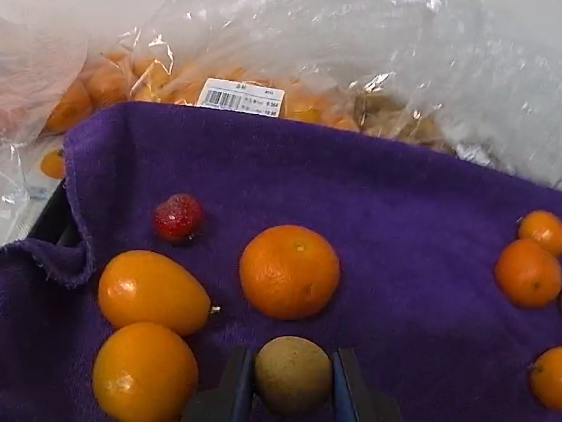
(1) How far should the jaws open to grab the small red fruit @ (x=175, y=218), in inches? No need to be exact.
Solution: 1
(2) What distance separates the pale round fruit @ (x=291, y=368) from the camera, in inches? No need to be exact.
Solution: 4
(3) What distance separates the small red fruit @ (x=175, y=218) from the camera, in inches? No need to be exact.
Solution: 7
